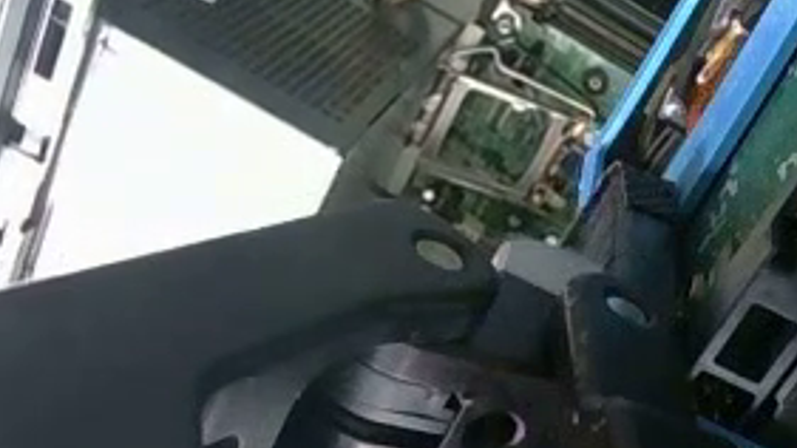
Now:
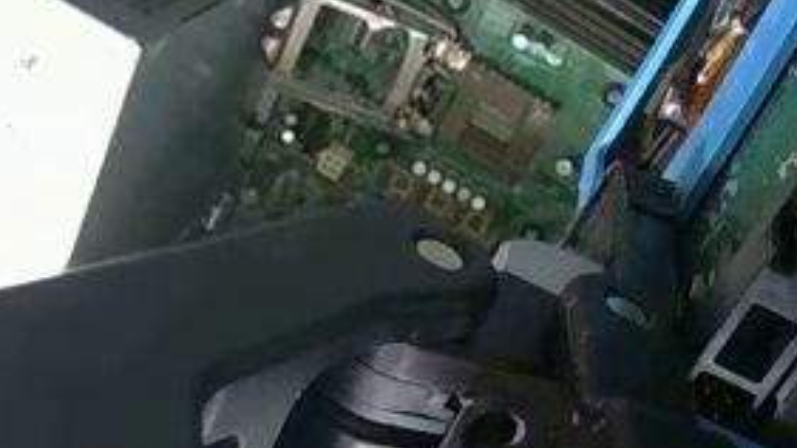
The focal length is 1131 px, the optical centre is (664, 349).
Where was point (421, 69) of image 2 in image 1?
[559, 148]
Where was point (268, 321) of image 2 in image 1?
on the gripper
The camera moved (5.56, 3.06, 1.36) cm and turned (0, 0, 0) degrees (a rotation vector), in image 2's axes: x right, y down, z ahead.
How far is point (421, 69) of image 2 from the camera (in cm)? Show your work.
In image 1: (559, 148)
Lens distortion: small
With the camera's turn undone = (559, 148) rotated by (0, 0, 0) degrees = (559, 148)
Disparity in x = 559 - 421 = 138 px
Pixels from centre = 559 - 664 = -105 px
Depth = (focal length * move right - pixels from centre * move ahead) / disparity = (1131 * 5.56 - (-105) * 1.36) / 138 = (6288.36 - (-142.8)) / 138 = 6431.16 / 138 = 46.6 cm
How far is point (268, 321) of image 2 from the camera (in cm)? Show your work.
In image 1: it moves with the camera, so can't triangulate
Depth by eye: about 8.9 cm
